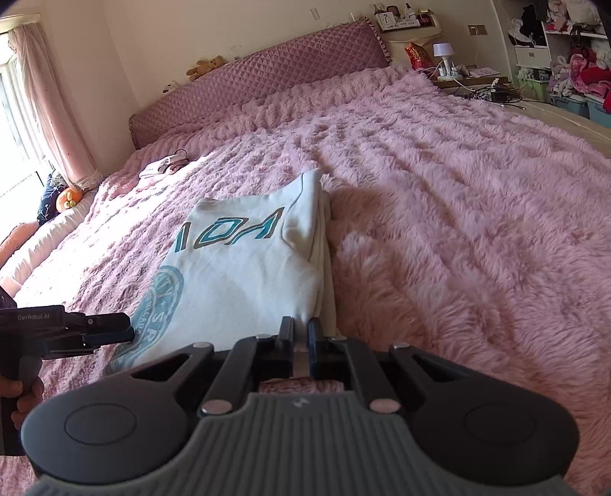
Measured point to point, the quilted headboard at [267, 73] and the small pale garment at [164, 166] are 3.2 feet apart.
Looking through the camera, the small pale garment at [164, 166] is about 4.3 feet away.
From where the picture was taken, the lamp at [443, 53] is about 3.3 feet away.
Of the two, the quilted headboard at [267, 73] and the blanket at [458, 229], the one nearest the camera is the blanket.
